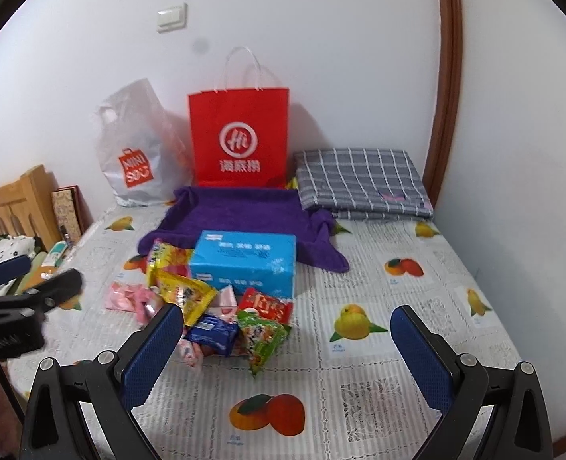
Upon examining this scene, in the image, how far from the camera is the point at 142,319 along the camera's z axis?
0.261 m

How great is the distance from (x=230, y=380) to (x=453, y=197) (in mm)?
741

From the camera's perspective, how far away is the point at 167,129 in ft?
1.706

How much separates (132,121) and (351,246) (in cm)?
54.7

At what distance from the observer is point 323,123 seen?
635 mm

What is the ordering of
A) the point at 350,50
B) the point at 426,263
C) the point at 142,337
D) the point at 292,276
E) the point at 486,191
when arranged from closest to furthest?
the point at 142,337 → the point at 292,276 → the point at 426,263 → the point at 486,191 → the point at 350,50

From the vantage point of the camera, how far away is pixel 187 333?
0.263 meters

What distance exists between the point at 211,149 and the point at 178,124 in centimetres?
19.3

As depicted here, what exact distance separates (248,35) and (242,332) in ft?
2.209

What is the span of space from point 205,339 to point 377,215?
1.464ft

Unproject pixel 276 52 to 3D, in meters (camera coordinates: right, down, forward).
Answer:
(-0.020, -0.468, 0.522)

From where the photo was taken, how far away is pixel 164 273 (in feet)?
0.985

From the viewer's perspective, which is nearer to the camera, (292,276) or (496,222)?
(292,276)

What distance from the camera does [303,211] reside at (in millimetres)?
557

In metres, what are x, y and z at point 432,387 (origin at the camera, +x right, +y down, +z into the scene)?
(0.054, 0.057, 0.063)

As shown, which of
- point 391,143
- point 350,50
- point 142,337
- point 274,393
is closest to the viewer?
point 142,337

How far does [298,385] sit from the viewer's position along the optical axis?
0.244 m

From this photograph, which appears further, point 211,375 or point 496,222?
point 496,222

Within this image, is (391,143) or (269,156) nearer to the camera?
(269,156)

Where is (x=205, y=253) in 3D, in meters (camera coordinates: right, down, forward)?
(-0.115, 0.035, 0.352)

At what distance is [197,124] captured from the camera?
1.647ft

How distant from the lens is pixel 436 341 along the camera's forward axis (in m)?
0.074

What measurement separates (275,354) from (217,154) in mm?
453
